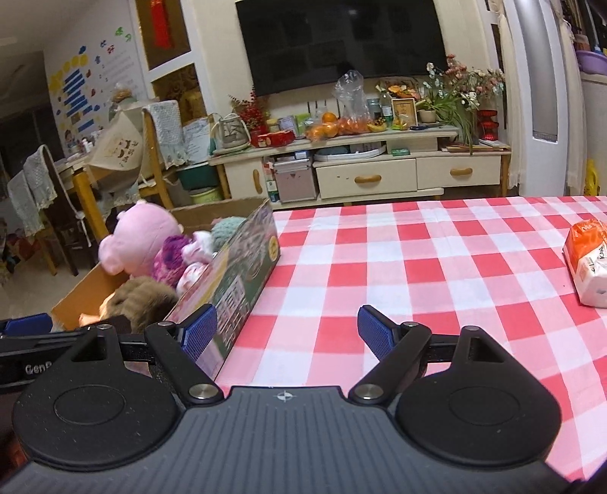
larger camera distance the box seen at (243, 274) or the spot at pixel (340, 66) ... the spot at pixel (340, 66)
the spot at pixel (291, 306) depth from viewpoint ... 35 cm
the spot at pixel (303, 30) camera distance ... 127 cm
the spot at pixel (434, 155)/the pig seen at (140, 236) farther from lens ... the spot at pixel (434, 155)
